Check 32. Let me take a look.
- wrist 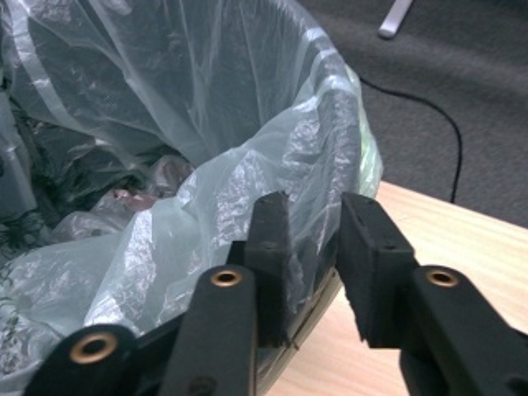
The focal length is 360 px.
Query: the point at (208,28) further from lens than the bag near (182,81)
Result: no
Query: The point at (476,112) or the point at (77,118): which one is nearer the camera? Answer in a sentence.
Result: Between the point at (476,112) and the point at (77,118), the lens is nearest to the point at (77,118).
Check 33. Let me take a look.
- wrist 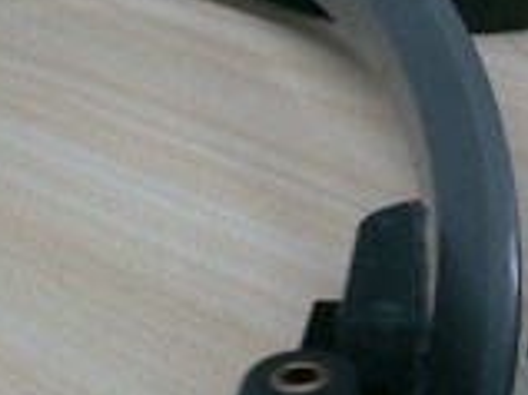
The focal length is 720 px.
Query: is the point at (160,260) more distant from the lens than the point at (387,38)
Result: yes
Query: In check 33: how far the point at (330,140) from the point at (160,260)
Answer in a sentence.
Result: From the point at (330,140) to the point at (160,260) it is 4.8 centimeters.
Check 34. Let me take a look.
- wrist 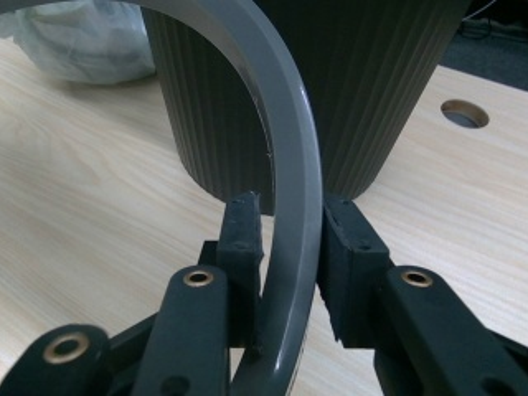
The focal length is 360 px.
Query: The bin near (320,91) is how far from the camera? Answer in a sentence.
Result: The range from the camera to the bin near (320,91) is 19.7 centimeters.
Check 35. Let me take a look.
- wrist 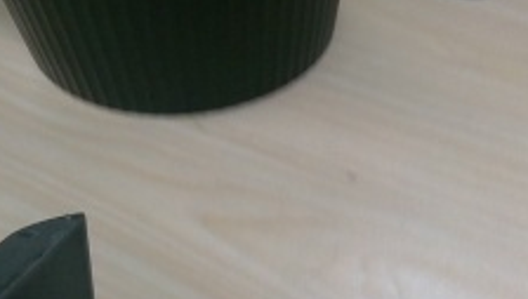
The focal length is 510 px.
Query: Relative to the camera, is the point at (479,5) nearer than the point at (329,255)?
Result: no
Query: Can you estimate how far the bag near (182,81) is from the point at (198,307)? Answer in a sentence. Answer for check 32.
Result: The segment joining the point at (198,307) and the bag near (182,81) has a length of 20.3 centimeters.
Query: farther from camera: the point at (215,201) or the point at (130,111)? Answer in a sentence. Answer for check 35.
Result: Of the point at (215,201) and the point at (130,111), the camera is farther from the point at (130,111).
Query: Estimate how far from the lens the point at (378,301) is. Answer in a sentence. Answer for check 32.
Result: Measured from the camera, the point at (378,301) is 7.3 centimeters away.
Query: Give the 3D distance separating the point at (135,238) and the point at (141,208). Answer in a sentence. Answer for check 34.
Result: Measured in 3D, the distance from the point at (135,238) to the point at (141,208) is 2.8 centimeters.
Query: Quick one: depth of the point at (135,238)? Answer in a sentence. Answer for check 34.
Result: The z-distance from the camera to the point at (135,238) is 26.6 centimeters.
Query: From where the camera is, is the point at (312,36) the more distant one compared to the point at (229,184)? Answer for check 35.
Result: yes
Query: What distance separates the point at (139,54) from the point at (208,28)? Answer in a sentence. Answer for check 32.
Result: distance from the point at (139,54) to the point at (208,28) is roughly 5.0 centimeters
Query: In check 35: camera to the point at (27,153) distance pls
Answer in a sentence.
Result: The range from the camera to the point at (27,153) is 26.2 centimeters.
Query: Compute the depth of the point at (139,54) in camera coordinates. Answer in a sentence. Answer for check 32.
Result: Judging by eye, the point at (139,54) is 22.2 centimeters from the camera.
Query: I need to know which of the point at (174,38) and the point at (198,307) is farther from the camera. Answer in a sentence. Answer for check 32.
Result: Measured from the camera, the farther of the point at (174,38) and the point at (198,307) is the point at (174,38).
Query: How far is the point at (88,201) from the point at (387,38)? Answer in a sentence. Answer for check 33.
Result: The segment joining the point at (88,201) and the point at (387,38) has a length of 7.5 centimeters.
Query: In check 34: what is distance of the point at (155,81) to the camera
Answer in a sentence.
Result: The z-distance from the camera to the point at (155,81) is 39.2 centimeters.
